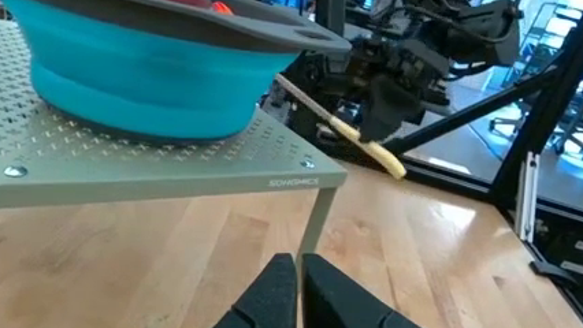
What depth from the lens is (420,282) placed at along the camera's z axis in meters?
0.495

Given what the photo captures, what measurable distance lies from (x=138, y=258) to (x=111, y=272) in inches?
1.20

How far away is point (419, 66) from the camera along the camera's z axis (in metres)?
0.508

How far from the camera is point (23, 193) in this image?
180 mm

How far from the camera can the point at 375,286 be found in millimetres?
462

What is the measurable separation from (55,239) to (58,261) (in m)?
0.031

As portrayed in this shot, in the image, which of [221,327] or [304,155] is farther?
[304,155]

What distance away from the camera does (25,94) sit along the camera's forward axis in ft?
0.857

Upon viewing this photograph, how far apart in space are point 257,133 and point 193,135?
73mm

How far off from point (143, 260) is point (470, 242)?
17.82 inches

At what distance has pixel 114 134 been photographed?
239 millimetres

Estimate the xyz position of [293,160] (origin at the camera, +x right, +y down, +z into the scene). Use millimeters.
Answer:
(1, -2, 290)

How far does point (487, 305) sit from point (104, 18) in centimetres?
47.6

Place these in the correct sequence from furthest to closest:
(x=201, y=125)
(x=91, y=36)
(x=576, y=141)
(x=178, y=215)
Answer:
(x=576, y=141), (x=178, y=215), (x=201, y=125), (x=91, y=36)

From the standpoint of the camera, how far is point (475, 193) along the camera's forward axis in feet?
2.655

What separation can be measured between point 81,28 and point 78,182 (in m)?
0.069

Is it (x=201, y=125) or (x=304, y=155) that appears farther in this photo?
(x=304, y=155)

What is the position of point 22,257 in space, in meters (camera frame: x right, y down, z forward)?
(-0.223, 0.077, 0.344)

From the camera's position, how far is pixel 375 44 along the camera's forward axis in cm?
55.8

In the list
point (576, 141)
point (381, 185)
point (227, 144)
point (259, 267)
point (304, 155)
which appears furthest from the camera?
point (576, 141)

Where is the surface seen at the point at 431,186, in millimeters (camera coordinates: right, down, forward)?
(245, 41, 803)

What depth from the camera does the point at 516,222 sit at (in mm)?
730

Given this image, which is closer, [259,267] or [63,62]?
[63,62]
